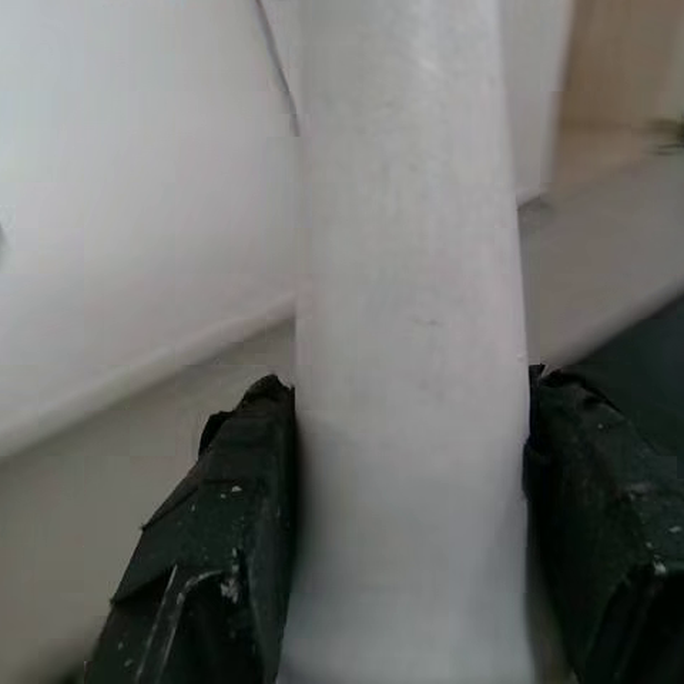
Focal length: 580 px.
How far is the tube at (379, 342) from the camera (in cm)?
8.1
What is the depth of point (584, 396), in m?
0.081
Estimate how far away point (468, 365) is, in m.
0.076
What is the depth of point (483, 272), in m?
0.077
